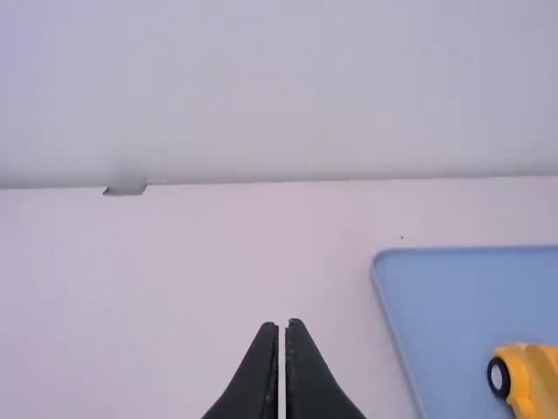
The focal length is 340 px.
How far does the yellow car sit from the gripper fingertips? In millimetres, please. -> 247 mm.
